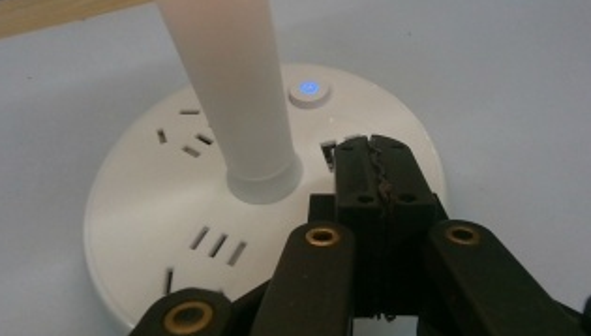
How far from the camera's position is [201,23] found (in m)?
0.080

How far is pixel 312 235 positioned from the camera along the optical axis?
0.072 metres

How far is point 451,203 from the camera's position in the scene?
155 millimetres

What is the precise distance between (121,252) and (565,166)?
168 mm

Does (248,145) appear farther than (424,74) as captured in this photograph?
No

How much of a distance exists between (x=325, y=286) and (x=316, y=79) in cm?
11.1

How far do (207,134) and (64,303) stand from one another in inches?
3.02

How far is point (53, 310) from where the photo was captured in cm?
14.8

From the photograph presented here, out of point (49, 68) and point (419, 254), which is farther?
point (49, 68)

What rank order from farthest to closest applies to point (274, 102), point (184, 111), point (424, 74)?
point (424, 74)
point (184, 111)
point (274, 102)

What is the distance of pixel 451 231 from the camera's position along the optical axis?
0.233 ft

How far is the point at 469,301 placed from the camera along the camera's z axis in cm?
5.4

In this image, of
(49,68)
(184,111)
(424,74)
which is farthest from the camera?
(49,68)

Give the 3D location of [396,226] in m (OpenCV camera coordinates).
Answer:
(0.019, 0.011, 0.076)

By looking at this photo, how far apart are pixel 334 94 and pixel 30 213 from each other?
0.435ft

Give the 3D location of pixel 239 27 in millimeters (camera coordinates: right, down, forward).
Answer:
(-11, -28, 83)

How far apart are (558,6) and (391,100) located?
0.507 ft

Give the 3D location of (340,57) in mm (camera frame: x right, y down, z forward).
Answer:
(24, -59, 215)

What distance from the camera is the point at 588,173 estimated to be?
155mm

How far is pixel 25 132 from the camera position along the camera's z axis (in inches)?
8.10

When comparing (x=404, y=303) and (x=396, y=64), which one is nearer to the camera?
(x=404, y=303)

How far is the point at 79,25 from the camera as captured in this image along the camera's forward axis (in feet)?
0.862

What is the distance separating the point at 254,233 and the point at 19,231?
107mm
